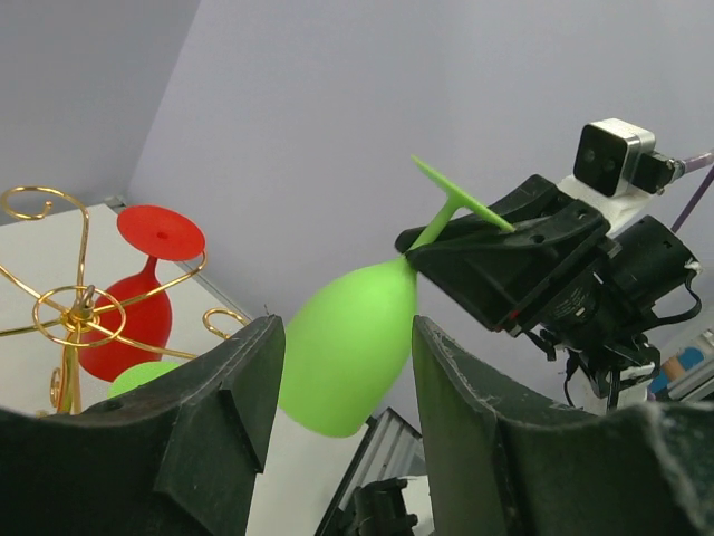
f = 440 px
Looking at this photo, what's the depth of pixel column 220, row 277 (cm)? 95.4 centimeters
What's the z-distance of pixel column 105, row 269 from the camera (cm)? 77.0 centimeters
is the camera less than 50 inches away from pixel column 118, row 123 yes
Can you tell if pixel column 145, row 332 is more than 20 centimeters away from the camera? yes
